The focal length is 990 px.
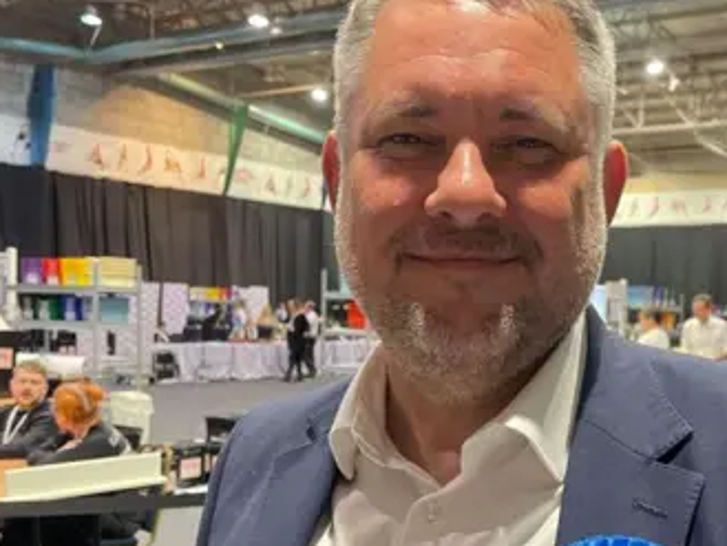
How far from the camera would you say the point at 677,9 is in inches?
506

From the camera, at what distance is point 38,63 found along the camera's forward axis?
611 inches

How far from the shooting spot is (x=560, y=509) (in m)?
0.89

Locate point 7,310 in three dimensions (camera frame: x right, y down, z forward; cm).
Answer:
(-359, 39, 1045)

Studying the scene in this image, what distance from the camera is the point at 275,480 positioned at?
1.13 m

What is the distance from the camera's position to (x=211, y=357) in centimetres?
1505

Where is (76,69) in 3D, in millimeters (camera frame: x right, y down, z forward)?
(-4407, -3139, 15892)

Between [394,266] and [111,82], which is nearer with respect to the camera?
[394,266]

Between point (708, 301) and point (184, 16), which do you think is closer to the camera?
point (708, 301)

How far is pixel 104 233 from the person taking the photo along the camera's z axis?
1650cm

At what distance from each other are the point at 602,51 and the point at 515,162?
0.53ft

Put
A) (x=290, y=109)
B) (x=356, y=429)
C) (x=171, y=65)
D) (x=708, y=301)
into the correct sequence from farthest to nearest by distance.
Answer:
(x=290, y=109)
(x=171, y=65)
(x=708, y=301)
(x=356, y=429)

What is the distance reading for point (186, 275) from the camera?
59.2 feet

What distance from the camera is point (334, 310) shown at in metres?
16.4

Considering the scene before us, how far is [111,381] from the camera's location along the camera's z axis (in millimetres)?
12558

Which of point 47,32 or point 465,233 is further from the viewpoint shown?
point 47,32

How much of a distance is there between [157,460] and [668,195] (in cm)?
2009

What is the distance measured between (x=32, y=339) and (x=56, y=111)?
5.87 m

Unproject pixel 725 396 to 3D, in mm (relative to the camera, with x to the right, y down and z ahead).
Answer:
(332, 113, 875)

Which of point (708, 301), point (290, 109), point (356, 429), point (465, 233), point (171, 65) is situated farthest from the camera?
point (290, 109)

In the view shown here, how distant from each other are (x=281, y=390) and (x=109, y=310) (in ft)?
13.4

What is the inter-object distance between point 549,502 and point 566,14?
18.4 inches

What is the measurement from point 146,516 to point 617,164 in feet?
12.7
